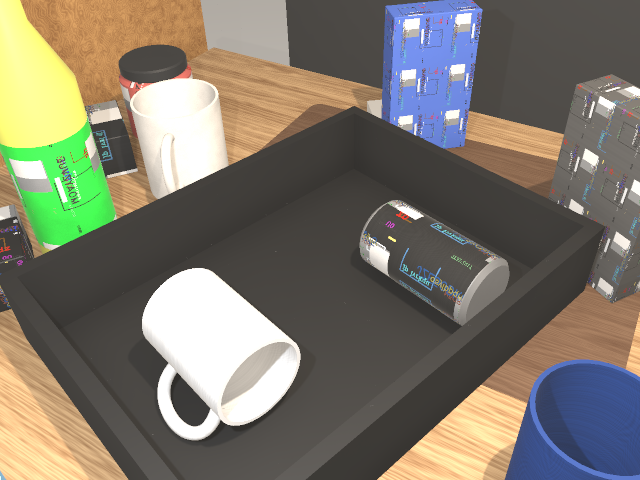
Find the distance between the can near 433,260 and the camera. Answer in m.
0.525 m

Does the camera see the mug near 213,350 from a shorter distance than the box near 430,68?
yes

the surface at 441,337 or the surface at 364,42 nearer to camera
the surface at 441,337

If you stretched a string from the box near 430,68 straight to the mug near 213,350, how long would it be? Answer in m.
0.425 m

